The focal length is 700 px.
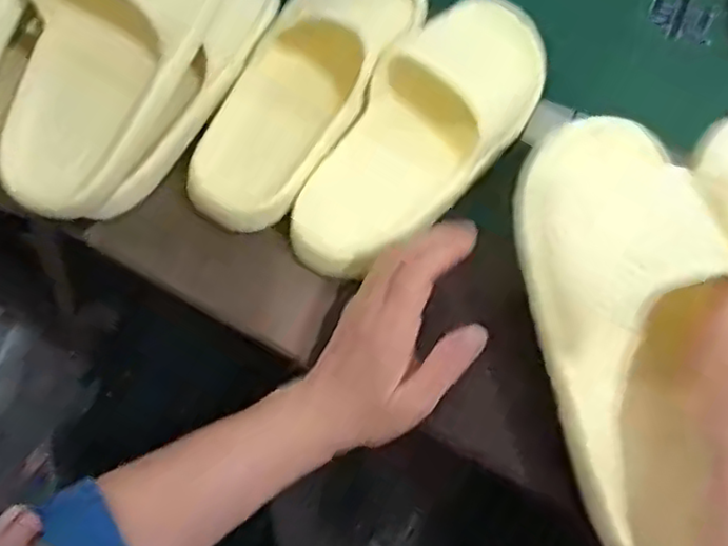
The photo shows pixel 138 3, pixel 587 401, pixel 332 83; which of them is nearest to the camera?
pixel 587 401

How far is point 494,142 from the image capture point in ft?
1.592

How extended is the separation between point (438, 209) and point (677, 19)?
0.932 feet

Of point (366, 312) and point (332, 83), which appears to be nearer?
point (366, 312)

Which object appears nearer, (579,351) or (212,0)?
(579,351)

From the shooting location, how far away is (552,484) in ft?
1.577

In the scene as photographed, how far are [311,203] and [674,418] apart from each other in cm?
25.9

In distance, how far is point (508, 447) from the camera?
49.9cm

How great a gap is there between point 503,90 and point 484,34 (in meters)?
0.047

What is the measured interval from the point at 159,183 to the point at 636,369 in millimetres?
343

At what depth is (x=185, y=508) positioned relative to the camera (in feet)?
1.281

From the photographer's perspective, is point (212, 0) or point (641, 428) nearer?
point (641, 428)

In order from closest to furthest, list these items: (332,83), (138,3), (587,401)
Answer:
(587,401) < (138,3) < (332,83)

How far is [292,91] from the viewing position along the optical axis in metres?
0.498

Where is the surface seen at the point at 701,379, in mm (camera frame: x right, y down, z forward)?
(180, 55, 377)

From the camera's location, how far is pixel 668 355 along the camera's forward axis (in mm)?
393

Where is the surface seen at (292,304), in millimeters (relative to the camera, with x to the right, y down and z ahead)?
(-46, 18, 478)

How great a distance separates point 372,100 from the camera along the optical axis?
0.497m

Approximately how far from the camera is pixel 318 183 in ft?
1.601

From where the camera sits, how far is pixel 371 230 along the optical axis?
474mm

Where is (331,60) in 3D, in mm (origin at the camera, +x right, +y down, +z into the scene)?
(-22, -153, 488)

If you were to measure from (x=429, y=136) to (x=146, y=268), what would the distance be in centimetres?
21.1

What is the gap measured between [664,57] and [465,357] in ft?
1.168
